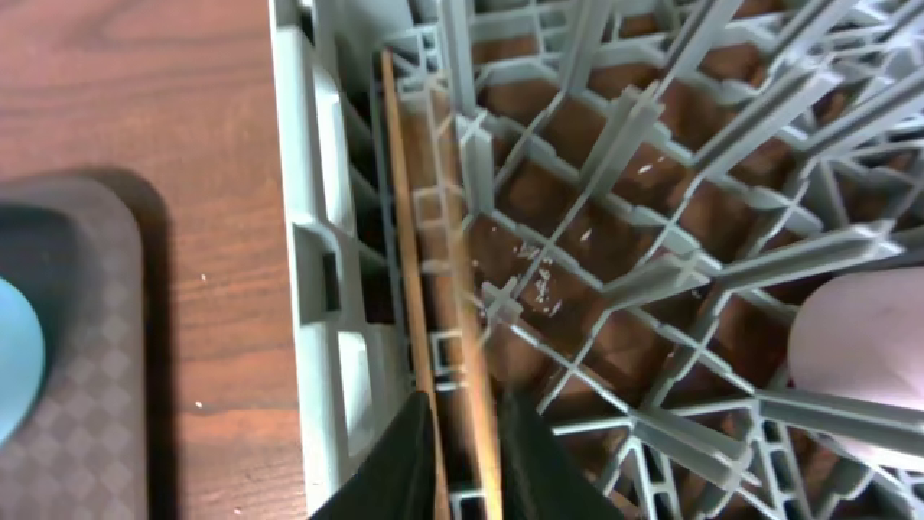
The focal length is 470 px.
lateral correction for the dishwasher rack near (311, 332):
Left.
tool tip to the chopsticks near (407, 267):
12 cm.
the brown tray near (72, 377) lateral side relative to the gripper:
Left.
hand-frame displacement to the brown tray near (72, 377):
19 cm to the left, then 8 cm down, then 11 cm forward.
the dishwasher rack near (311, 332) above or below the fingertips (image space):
Above.
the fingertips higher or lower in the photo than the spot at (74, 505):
Higher.
